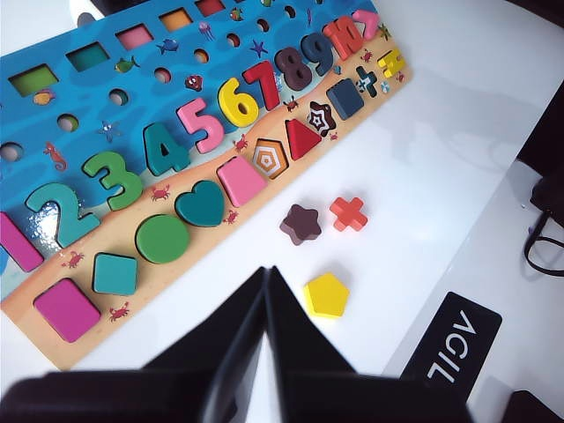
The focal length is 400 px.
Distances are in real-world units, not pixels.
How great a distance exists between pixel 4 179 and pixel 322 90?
0.982 feet

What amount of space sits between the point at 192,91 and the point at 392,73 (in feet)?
0.871

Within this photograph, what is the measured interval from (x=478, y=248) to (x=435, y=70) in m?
0.255

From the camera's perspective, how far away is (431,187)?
0.459m

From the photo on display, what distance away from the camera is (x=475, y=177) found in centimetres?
49.0

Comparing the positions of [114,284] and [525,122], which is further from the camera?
[525,122]

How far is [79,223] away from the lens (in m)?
0.289

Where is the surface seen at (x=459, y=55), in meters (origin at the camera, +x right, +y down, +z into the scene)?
(0.254, -0.235, 0.600)

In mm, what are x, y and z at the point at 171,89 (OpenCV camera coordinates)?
(-100, -105, 341)

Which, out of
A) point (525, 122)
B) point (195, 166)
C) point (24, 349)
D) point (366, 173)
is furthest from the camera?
point (525, 122)

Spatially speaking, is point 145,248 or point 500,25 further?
point 500,25

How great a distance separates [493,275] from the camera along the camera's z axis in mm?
480

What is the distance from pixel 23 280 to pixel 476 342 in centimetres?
42.1

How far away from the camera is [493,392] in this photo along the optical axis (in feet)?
1.345

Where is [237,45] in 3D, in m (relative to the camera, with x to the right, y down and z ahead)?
(-0.050, -0.161, 0.386)

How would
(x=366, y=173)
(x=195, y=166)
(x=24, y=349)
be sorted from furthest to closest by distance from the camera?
(x=366, y=173) → (x=195, y=166) → (x=24, y=349)

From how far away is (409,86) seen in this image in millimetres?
528

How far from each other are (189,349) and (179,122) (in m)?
0.293

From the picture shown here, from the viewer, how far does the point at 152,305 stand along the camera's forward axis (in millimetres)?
305

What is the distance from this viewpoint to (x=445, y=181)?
471mm

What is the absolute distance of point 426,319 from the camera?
41.8cm

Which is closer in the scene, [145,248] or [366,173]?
[145,248]
